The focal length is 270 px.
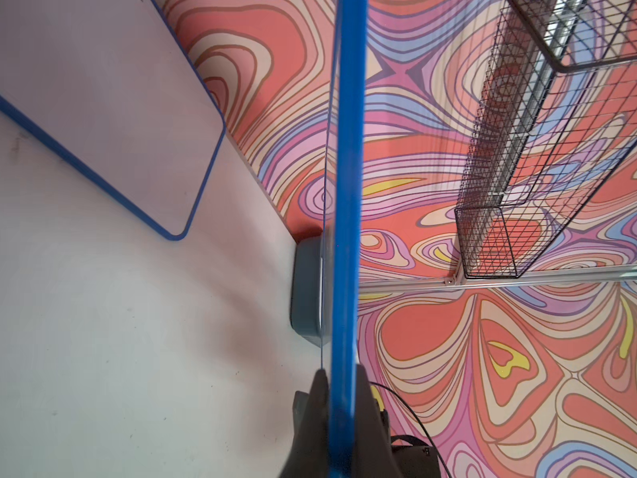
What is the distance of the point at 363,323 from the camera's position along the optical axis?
2.983 ft

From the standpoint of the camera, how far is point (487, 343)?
2.537 feet

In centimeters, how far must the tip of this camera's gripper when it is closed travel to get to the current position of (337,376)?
3.9

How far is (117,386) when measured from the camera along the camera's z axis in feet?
0.763

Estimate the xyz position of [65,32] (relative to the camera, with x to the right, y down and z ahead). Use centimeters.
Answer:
(-20.1, -15.4, 21.7)

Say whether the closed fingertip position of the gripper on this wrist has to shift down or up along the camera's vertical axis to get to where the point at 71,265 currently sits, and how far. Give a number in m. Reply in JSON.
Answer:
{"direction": "up", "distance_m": 0.030}

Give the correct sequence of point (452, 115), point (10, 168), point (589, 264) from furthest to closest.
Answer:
1. point (589, 264)
2. point (452, 115)
3. point (10, 168)

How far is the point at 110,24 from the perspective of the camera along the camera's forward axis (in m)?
0.253

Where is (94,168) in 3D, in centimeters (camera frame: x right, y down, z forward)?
(-18.7, -5.5, 22.9)

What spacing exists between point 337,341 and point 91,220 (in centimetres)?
25.3

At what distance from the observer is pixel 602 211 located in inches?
23.38

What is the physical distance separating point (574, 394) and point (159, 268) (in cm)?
96.5

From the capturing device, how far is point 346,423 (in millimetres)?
63

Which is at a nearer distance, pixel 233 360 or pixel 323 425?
pixel 323 425

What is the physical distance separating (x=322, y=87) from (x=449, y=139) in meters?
0.243

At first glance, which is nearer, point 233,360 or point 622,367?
point 233,360

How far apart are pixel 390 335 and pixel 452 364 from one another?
0.190m

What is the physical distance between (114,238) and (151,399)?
14.6 centimetres

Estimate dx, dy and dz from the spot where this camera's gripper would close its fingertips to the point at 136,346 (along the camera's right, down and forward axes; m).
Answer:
(-0.169, 0.042, 0.155)

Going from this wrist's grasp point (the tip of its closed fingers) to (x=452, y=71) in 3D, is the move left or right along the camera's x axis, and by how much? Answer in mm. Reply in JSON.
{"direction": "right", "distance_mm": 193}

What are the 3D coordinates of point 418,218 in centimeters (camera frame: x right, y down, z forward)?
(25.0, -4.9, 65.6)

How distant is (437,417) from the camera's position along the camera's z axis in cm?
72.4

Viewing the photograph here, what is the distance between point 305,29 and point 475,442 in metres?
0.914

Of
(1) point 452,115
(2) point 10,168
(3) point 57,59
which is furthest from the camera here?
(1) point 452,115

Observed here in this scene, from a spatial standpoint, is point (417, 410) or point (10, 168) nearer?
point (10, 168)

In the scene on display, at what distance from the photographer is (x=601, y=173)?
1.640 ft

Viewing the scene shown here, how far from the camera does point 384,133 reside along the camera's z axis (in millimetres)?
468
